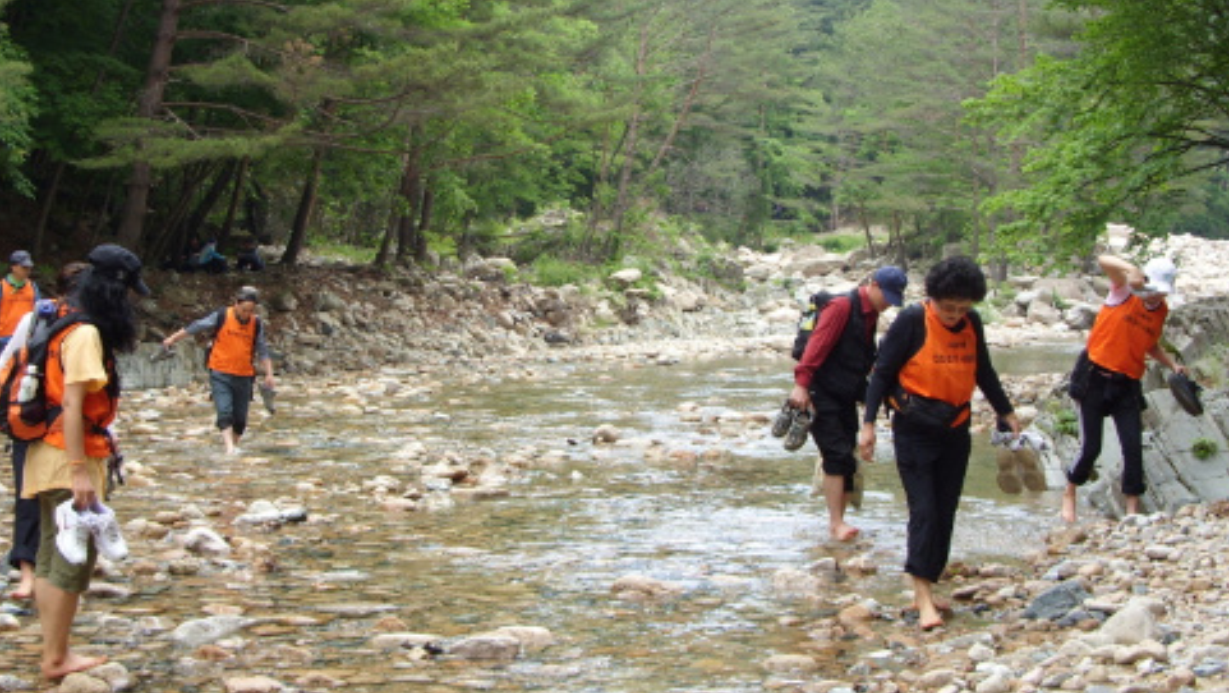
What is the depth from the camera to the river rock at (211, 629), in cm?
540.2
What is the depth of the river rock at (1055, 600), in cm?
582.8
